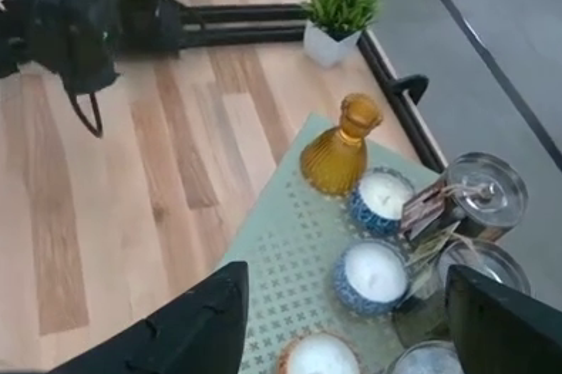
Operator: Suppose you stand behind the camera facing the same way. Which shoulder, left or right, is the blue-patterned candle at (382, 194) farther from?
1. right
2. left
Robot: 2. left
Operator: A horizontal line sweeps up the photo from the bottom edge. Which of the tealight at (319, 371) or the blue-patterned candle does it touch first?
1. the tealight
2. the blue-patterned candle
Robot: 1. the tealight
